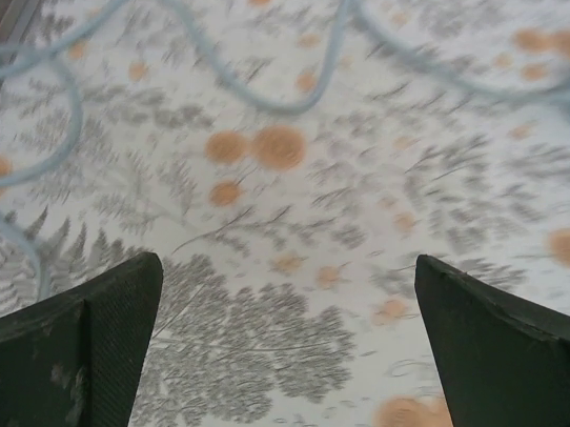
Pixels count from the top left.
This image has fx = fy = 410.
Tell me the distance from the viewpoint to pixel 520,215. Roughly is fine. I'd say 12 inches.
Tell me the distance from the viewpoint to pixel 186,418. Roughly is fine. I'd say 9 inches.
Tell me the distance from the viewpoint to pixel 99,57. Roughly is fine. I'd say 14 inches.
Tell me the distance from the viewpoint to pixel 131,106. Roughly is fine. I'd say 13 inches.
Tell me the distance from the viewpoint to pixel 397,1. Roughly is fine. I'd say 15 inches.
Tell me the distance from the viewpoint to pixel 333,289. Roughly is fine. I'd say 11 inches.
